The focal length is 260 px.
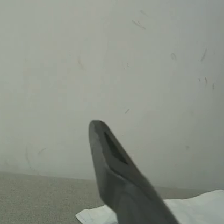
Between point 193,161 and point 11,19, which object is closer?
point 11,19

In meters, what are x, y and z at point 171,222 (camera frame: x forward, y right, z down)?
(0.067, 0.013, 0.025)

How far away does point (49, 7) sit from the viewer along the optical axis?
1.764 feet

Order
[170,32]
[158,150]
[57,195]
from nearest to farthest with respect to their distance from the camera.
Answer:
[57,195] → [170,32] → [158,150]

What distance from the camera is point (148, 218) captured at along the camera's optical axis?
6.8 cm

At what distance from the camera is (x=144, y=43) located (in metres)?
0.593

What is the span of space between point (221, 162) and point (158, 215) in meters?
0.703

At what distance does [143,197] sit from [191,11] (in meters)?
0.579

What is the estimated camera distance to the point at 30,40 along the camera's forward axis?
55.7 cm

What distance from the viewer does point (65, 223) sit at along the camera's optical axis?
1.324ft

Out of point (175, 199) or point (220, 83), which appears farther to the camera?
point (220, 83)

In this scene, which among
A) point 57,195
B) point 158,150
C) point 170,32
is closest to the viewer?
point 57,195

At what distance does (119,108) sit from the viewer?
64.1 centimetres

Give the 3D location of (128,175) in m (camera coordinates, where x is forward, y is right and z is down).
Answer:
(0.079, 0.004, 0.018)

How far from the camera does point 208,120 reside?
0.677m

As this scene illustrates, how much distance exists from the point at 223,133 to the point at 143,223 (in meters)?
0.672

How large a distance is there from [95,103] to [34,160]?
0.219 m

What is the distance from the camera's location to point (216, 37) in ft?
1.997

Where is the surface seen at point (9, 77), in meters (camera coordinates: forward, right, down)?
(0.582, -0.238, -0.078)

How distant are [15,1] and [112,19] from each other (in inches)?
8.33

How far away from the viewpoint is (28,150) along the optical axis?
655 mm

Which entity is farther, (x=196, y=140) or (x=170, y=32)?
(x=196, y=140)

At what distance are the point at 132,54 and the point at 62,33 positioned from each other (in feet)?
0.532
